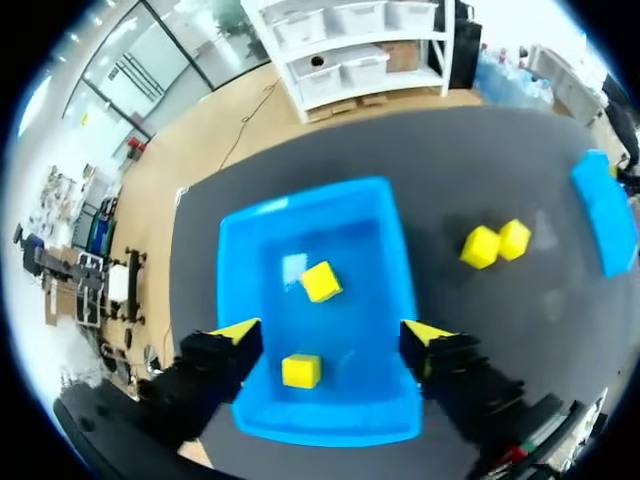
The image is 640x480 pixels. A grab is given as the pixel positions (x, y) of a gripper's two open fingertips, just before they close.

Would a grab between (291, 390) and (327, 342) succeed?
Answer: Yes

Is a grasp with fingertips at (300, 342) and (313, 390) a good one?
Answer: Yes

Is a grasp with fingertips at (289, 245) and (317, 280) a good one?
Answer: No

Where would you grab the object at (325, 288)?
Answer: [[302, 294], [346, 273]]

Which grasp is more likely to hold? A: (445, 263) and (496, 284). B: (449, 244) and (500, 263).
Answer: B

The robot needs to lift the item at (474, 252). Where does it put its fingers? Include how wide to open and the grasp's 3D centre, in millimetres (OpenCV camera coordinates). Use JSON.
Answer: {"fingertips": [[458, 240], [495, 260]], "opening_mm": 55, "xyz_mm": [167, 7, 195]}

